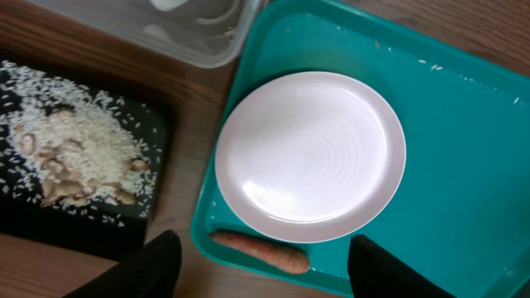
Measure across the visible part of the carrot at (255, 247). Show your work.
Real size ≈ 12.2 cm
Opposite edges: (211, 233), (309, 266)
Size in the image = √((309 − 211)² + (266 − 233)²) = 103 px
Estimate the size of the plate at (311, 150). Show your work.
Real size ≈ 18.4 cm
Opposite edges: (215, 157), (405, 157)
Size in the image = 405 − 215 = 190 px
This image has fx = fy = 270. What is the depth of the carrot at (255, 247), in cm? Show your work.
Depth = focal length × real size ÷ size in the image = 270 × 12.2 ÷ 103 = 32.0 cm
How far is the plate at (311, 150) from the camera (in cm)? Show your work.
Depth = focal length × real size ÷ size in the image = 270 × 18.4 ÷ 190 = 26.1 cm
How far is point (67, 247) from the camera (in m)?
0.295
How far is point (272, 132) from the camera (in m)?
0.264
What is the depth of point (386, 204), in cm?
27.8
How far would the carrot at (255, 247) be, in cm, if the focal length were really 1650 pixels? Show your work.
Depth = focal length × real size ÷ size in the image = 1650 × 12.2 ÷ 103 = 195.4 cm
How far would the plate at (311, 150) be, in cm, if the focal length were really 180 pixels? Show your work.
Depth = focal length × real size ÷ size in the image = 180 × 18.4 ÷ 190 = 17.4 cm
